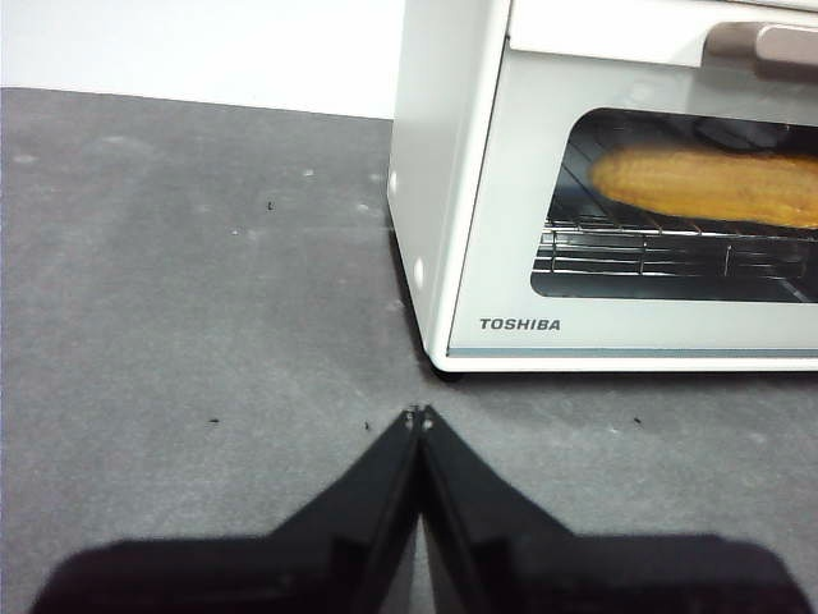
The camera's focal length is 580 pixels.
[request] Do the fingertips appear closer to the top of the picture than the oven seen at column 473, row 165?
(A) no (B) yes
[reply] A
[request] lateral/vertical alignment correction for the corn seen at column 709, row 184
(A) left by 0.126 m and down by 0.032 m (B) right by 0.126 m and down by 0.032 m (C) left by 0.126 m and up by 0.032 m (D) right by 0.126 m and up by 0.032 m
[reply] D
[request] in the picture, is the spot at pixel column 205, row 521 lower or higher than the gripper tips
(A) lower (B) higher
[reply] A
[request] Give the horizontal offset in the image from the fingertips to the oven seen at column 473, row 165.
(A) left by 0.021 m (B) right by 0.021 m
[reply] B
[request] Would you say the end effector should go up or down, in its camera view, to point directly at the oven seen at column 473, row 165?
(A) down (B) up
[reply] B
